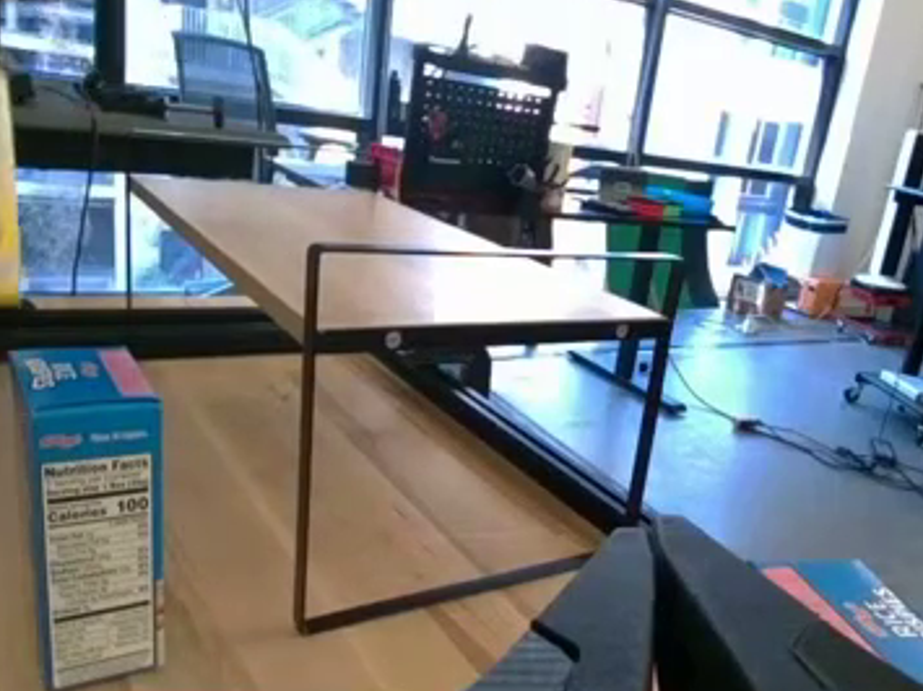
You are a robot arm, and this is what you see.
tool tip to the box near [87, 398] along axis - 189 millimeters
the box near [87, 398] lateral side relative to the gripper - Left
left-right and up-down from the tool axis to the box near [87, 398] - Left: 189 millimeters / down: 51 millimeters
